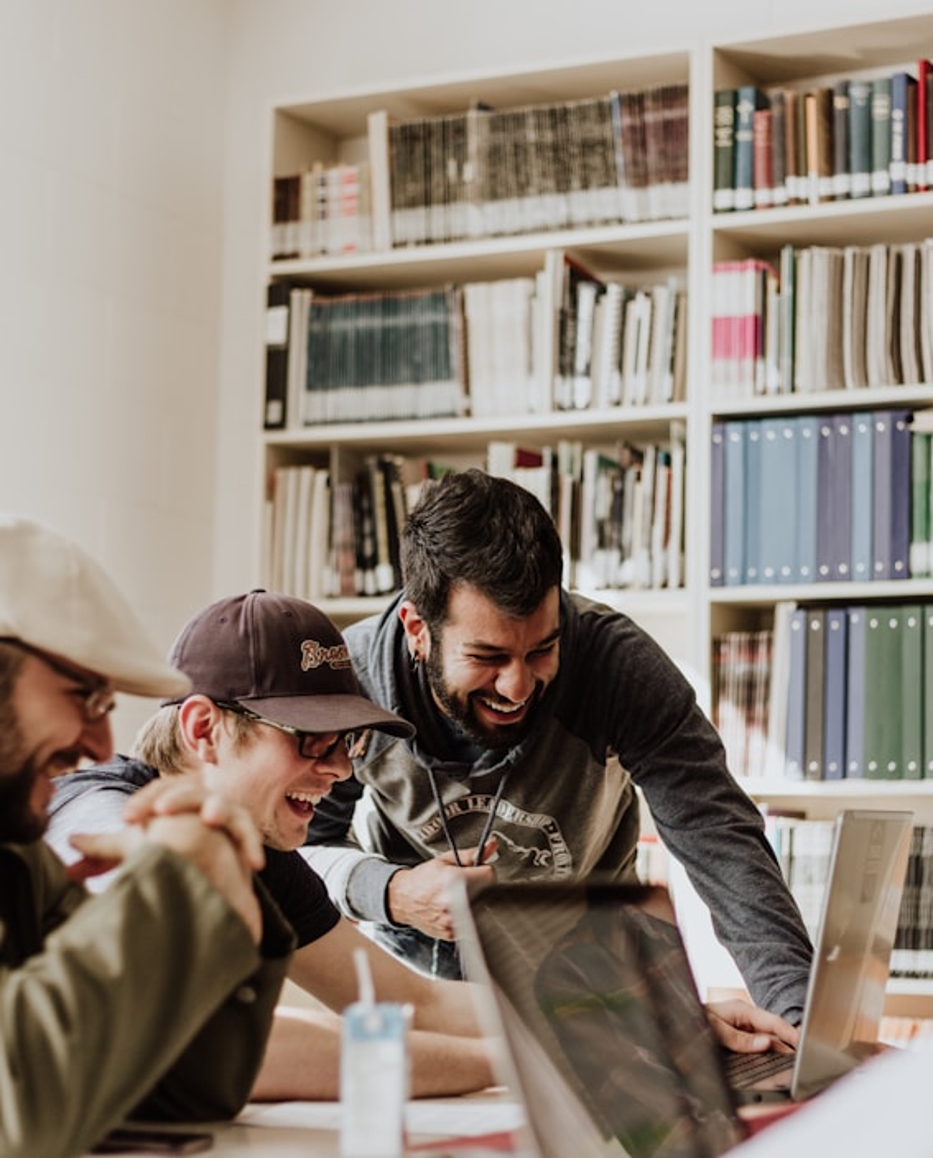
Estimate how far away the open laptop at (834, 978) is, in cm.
156.8
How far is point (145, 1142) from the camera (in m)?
1.272
